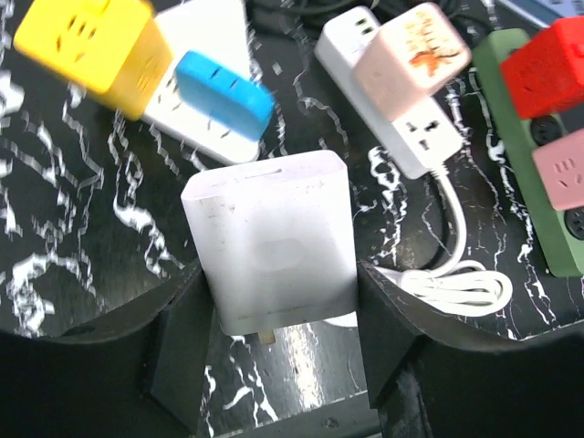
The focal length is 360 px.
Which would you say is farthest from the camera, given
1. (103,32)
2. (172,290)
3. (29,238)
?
(29,238)

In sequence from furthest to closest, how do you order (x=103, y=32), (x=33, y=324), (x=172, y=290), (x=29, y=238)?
(x=29, y=238)
(x=103, y=32)
(x=172, y=290)
(x=33, y=324)

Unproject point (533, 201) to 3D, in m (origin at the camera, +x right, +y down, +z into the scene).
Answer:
(0.233, -0.021, 0.342)

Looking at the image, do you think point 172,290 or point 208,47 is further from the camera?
point 208,47

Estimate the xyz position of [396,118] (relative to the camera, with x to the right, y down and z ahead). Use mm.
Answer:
(86, -87, 295)

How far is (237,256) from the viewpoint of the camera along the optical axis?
0.116 metres

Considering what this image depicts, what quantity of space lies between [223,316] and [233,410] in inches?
6.92

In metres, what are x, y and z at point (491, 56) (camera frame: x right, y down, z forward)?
(0.196, -0.164, 0.347)

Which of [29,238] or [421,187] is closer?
[29,238]

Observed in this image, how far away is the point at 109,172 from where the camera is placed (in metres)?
0.278

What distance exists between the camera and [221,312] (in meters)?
0.127

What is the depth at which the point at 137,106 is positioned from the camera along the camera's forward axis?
0.819 feet

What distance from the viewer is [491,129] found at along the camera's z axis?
1.184 ft

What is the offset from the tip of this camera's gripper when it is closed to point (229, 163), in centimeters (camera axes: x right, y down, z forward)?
(-4.9, -6.6, 13.6)

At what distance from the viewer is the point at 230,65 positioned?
0.270m

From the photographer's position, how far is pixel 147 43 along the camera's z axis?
0.722ft

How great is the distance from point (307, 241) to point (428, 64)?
0.656 ft

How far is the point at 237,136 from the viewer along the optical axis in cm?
26.8

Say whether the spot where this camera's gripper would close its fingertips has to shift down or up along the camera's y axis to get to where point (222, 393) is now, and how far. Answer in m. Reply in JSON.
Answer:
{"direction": "down", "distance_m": 0.109}

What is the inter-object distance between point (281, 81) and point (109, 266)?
0.214 m

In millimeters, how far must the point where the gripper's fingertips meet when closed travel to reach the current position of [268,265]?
32

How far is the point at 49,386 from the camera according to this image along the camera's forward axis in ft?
0.210

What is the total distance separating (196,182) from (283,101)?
22.3cm

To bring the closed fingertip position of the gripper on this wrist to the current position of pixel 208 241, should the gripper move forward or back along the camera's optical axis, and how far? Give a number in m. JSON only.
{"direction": "back", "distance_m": 0.036}

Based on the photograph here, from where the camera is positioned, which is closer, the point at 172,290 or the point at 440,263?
the point at 172,290

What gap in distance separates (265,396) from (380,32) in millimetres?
280
